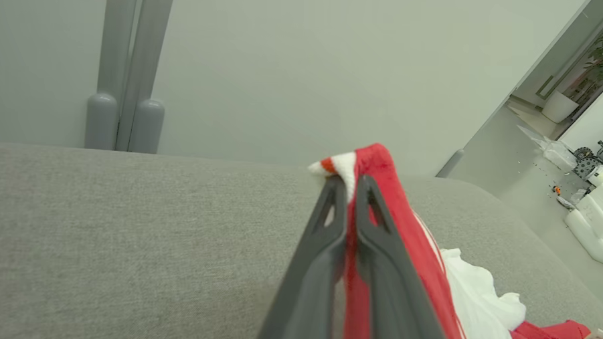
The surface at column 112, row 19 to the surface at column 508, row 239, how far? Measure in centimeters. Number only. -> 63.2
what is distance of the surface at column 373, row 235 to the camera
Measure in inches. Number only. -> 3.0
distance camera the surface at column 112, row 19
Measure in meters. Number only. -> 0.468
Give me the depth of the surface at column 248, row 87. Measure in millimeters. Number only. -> 617
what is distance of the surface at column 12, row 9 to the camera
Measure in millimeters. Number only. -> 421
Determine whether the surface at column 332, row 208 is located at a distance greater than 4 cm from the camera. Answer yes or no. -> Yes.
